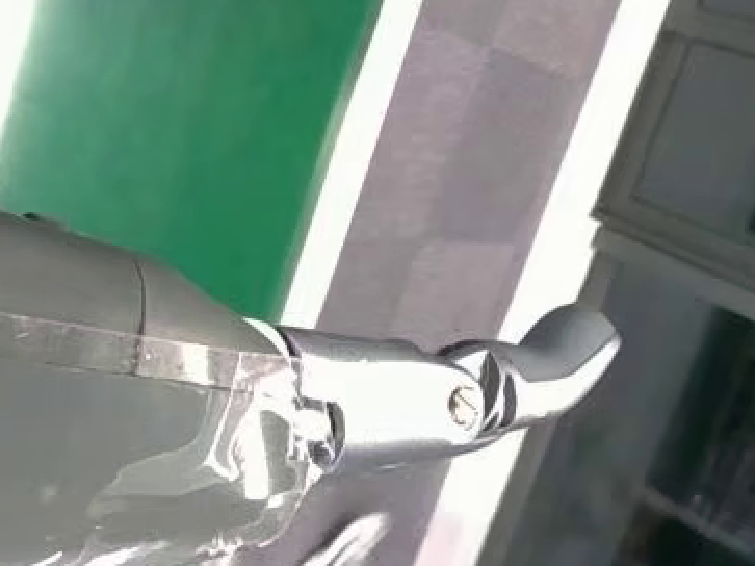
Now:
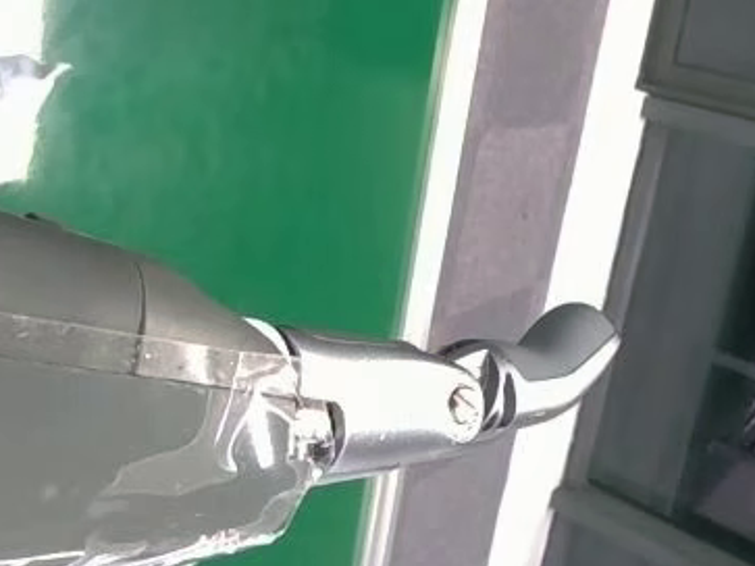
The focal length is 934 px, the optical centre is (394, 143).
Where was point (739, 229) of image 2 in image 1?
[672, 376]
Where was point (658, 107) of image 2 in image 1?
[609, 239]
